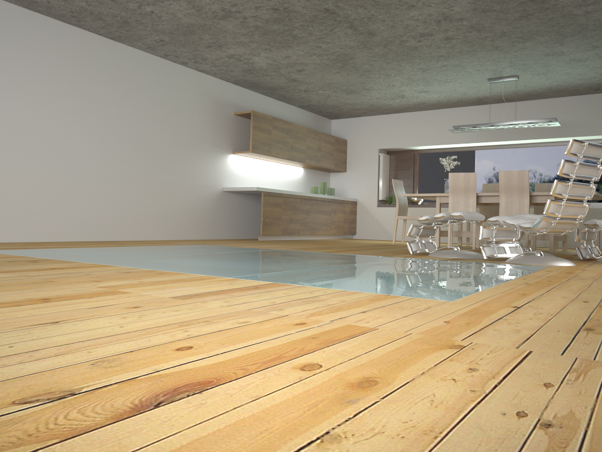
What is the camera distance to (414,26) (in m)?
5.67

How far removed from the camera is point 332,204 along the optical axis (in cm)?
963

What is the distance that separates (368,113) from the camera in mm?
10110

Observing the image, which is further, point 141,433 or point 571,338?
point 571,338

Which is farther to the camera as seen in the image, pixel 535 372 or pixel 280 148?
pixel 280 148

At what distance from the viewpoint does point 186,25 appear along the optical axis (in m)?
5.80

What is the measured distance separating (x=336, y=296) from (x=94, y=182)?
16.2ft

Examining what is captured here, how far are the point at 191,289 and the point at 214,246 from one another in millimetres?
3533

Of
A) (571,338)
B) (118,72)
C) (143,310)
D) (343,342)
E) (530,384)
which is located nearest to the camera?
(530,384)

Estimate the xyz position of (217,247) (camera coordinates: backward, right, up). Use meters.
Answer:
(-5.49, -0.88, -0.39)

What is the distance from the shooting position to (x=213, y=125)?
7.87m

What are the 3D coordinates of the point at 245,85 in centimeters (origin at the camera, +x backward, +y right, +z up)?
(-828, -88, 199)

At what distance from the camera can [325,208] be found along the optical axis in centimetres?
943

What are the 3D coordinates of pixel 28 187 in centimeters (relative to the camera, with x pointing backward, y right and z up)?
(-551, -288, 24)

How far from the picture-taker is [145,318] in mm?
1465

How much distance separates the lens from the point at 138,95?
22.0ft

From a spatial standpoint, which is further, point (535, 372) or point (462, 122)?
point (462, 122)

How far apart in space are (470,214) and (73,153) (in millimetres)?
4372

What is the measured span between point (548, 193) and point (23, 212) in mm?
6090

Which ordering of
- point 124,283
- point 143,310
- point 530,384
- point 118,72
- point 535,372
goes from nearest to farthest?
point 530,384, point 535,372, point 143,310, point 124,283, point 118,72

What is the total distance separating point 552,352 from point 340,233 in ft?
28.6

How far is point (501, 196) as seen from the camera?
6678mm

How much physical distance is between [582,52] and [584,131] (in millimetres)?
2347
